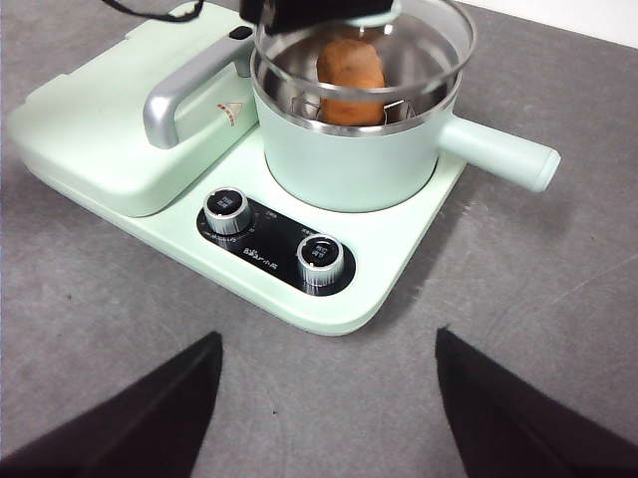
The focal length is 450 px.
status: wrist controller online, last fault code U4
What's the depth of the steamer seen at x=349, y=149 in this frame? approx. 30.6 centimeters
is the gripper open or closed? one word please open
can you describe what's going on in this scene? a pale green electric cooker with two knobs sits on a dark grey surface. its pot has an orange-brown lump of food in it, and a clear lid with a dark handle is over the top. the blurry ends of the gripper show at the bottom corners.
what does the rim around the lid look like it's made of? shiny metal
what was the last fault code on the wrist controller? U4
